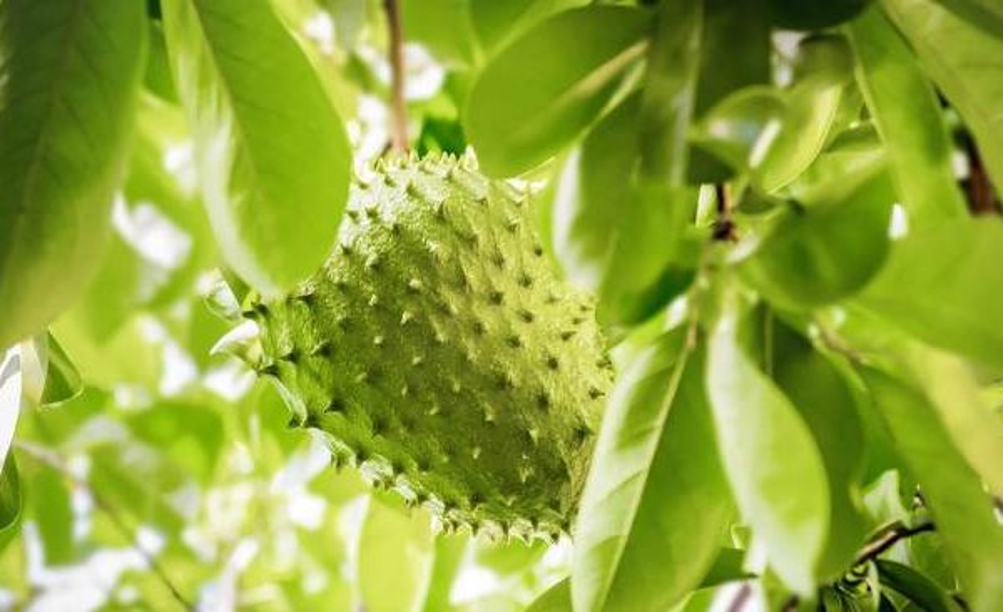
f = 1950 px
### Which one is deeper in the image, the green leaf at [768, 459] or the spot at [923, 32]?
The spot at [923, 32]

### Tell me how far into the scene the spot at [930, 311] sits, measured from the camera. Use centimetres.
Roughly 73.4 cm

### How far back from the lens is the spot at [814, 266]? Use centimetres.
Roughly 72.1 cm

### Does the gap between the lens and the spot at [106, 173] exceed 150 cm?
Nope

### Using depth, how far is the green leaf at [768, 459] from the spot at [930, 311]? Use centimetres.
Roughly 10.4 cm

